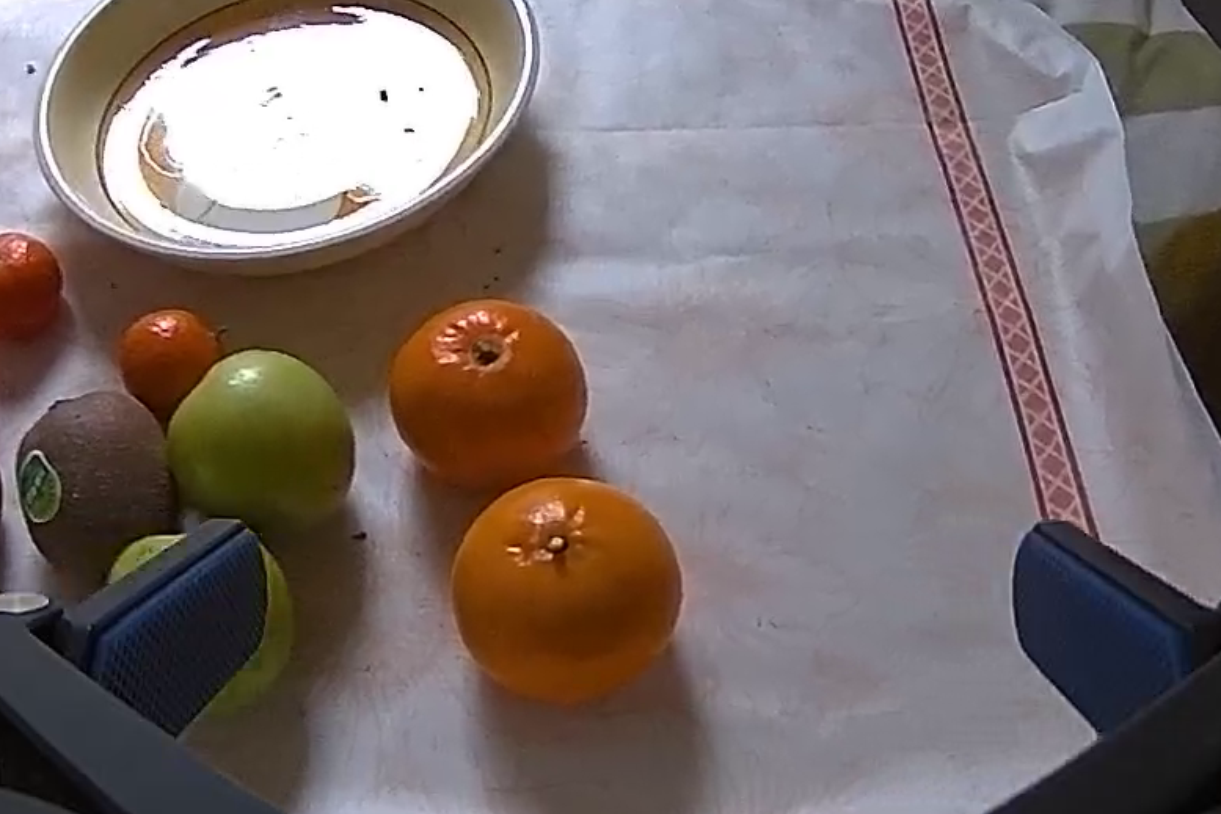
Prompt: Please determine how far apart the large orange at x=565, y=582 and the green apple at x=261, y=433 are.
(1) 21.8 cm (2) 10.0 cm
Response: (2) 10.0 cm

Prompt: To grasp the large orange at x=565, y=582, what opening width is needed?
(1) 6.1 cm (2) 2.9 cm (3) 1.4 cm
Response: (1) 6.1 cm

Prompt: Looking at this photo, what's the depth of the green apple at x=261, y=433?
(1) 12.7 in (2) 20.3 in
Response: (1) 12.7 in

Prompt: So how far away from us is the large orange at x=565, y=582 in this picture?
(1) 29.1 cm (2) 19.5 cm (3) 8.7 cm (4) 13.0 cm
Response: (1) 29.1 cm

